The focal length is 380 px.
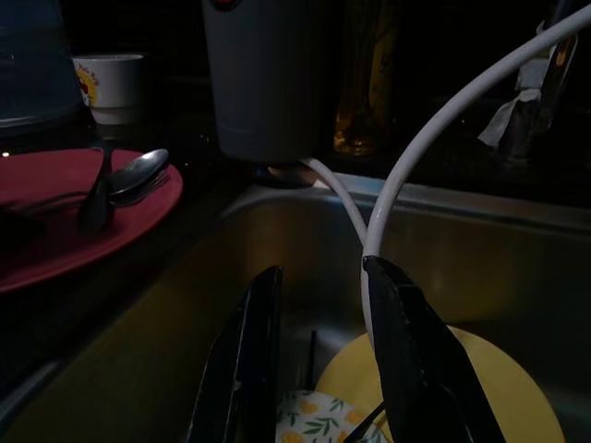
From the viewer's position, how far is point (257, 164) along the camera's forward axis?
15.15 inches

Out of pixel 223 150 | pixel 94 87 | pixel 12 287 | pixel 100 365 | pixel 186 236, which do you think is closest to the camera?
pixel 12 287

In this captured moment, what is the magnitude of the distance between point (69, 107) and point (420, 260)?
0.468 meters

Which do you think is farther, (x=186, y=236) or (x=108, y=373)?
(x=186, y=236)

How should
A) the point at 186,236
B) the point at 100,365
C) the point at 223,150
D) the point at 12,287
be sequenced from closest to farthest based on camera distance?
the point at 12,287, the point at 100,365, the point at 186,236, the point at 223,150

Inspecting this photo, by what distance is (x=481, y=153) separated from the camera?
36.7 cm

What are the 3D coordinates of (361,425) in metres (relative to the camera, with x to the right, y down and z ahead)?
(0.056, 0.182, 0.320)

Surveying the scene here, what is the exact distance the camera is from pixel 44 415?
184 millimetres

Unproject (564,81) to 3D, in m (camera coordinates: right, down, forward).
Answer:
(0.209, -0.104, 0.289)

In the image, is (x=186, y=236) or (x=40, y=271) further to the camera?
(x=186, y=236)

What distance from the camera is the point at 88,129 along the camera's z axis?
45.6 centimetres

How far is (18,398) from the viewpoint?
0.572 feet

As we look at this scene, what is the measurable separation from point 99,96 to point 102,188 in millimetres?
236

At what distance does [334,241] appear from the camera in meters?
0.376

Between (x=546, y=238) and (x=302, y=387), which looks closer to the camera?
(x=546, y=238)

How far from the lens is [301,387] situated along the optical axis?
14.45 inches

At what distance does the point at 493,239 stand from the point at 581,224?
0.216 ft

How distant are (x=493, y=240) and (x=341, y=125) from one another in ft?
0.585

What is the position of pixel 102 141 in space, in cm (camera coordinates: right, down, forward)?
(-22.0, -8.3, 41.8)

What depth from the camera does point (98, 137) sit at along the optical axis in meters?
0.431

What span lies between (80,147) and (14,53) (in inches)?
5.36

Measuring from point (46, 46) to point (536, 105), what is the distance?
1.730ft

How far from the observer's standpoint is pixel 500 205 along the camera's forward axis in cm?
32.9
